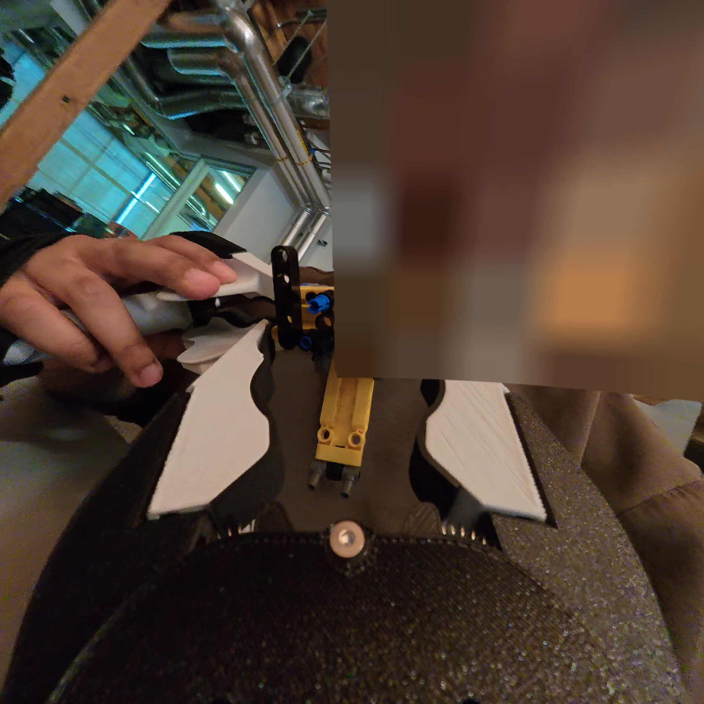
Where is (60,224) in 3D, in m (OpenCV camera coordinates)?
(-2.909, -1.274, 2.945)

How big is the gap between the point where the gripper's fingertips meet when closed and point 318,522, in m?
0.148

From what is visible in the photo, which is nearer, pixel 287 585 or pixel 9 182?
pixel 287 585

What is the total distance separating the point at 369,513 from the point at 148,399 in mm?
265

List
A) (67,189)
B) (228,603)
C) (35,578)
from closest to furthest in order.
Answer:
(228,603) → (35,578) → (67,189)

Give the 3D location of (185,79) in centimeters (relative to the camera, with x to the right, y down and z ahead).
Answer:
(-158.9, -260.4, 281.7)

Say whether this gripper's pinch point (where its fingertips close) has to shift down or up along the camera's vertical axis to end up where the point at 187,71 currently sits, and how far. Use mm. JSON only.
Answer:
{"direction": "up", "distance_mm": 2291}

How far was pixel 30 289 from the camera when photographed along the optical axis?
13.8 centimetres

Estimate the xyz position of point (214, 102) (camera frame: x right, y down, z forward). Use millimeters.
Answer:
(-1325, -2401, 2843)

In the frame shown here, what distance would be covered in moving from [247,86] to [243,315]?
3.009 m

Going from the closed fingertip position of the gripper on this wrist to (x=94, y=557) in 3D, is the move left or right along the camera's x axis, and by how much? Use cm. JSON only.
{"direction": "left", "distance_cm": 4.6}

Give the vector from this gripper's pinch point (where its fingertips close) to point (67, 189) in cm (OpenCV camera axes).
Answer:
(-423.7, -241.1, 424.2)

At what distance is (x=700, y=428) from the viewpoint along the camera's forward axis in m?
3.472

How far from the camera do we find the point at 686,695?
14.4 cm

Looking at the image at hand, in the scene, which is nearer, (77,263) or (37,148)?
(77,263)

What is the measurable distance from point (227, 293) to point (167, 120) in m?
4.825

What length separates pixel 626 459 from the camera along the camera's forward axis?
0.207 meters

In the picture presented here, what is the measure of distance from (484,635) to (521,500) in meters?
0.028

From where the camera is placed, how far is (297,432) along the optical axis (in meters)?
0.245

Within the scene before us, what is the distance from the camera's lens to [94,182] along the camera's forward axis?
183.12 inches

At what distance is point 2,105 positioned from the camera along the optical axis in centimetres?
101.3

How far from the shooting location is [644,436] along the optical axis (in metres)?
0.212

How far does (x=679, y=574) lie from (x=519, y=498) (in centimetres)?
20.4

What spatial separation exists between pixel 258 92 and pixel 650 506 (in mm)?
3190

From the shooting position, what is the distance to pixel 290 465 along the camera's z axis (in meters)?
0.231

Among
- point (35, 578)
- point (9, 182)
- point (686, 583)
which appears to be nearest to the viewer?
point (35, 578)
